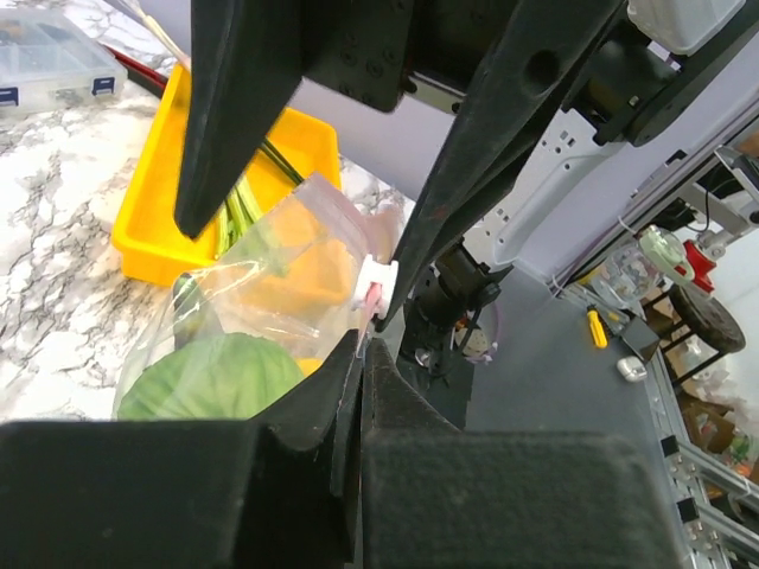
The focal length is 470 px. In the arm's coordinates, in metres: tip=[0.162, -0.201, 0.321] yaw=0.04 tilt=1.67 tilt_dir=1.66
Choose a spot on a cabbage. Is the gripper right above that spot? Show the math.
Cabbage: pixel (222, 376)
Where the gripper would land: (362, 348)
Gap right in the image ~ -0.030 m
Gap up in the image ~ 0.042 m, ignoring height (the point only appears below the landing spot because of the viewpoint)
Image right, in the arm's axes = (cos(yaw), sin(yaw)) = (cos(0.04), sin(0.04)) = (0.999, 0.040)
Image up, in the arm's axes = (-sin(yaw), cos(yaw)) = (-0.040, 0.999)
Move = gap right * image right + gap up * image up = -0.030 * (0.999, 0.040) + 0.042 * (-0.040, 0.999) = (-0.032, 0.041) m
Target = tip + move = (0.162, -0.201) + (-0.032, 0.041) = (0.130, -0.160) m
Length of the move = sqrt((-0.032)**2 + 0.041**2) = 0.052 m
Lined up (within 0.02 m)? 0.052 >= 0.02, so no
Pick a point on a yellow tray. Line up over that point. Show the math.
Yellow tray: pixel (157, 254)
Where the gripper would land: (362, 348)
Gap right in the image ~ -0.108 m
Gap up in the image ~ 0.239 m
Image right, in the arm's axes = (cos(yaw), sin(yaw)) = (cos(0.04), sin(0.04)) = (0.999, 0.040)
Image up, in the arm's axes = (-sin(yaw), cos(yaw)) = (-0.040, 0.999)
Move = gap right * image right + gap up * image up = -0.108 * (0.999, 0.040) + 0.239 * (-0.040, 0.999) = (-0.117, 0.234) m
Target = tip + move = (0.162, -0.201) + (-0.117, 0.234) = (0.045, 0.033) m
Length of the move = sqrt((-0.117)**2 + 0.234**2) = 0.262 m
Lined up to begin with (within 0.02 m)? 0.262 >= 0.02, so no
